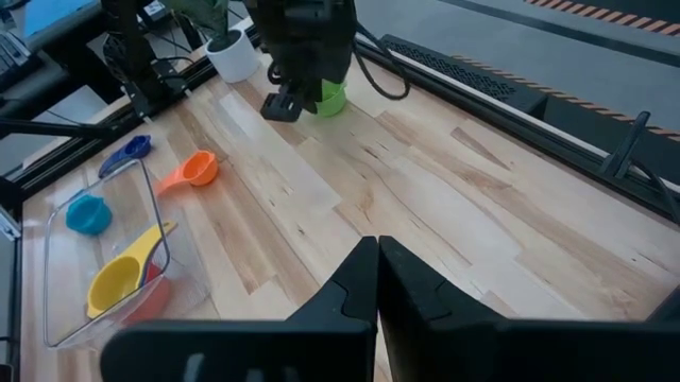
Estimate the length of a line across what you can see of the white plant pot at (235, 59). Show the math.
Real size: about 9.5 cm
Opposite edges: (214, 66), (253, 46)
Size in the image = sqrt((253 - 214)^2 + (66 - 46)^2) = 44 px
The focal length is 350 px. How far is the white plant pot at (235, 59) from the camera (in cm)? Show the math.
Distance = focal length * real size / size in the image = 350 * 9.5 / 44 = 75.6 cm
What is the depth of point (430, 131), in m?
0.52
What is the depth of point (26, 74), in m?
0.99
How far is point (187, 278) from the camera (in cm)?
49.0
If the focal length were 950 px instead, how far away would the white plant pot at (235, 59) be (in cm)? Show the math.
Distance = focal length * real size / size in the image = 950 * 9.5 / 44 = 205.1 cm
